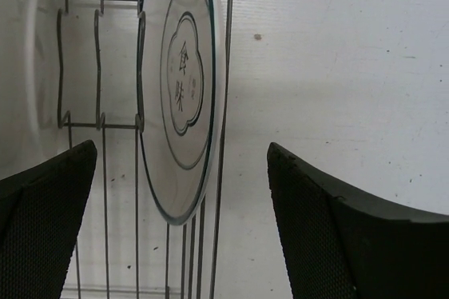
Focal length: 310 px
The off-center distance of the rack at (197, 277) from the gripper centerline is 0.011 m to the right.
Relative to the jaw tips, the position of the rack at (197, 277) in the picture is lower.
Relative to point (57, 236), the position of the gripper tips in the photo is higher.
